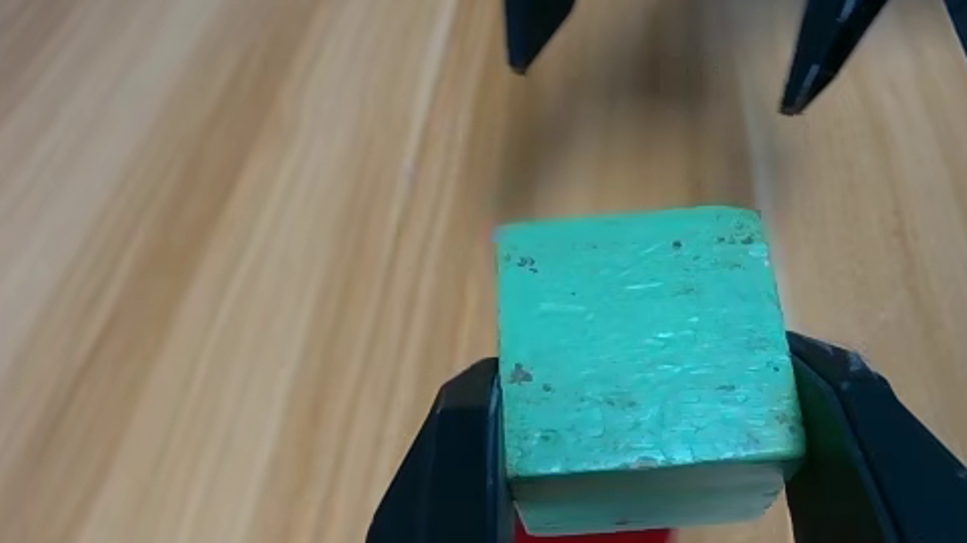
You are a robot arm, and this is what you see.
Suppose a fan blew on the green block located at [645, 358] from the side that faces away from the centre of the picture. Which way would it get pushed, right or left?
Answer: left
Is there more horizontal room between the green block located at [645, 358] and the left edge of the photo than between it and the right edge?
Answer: yes
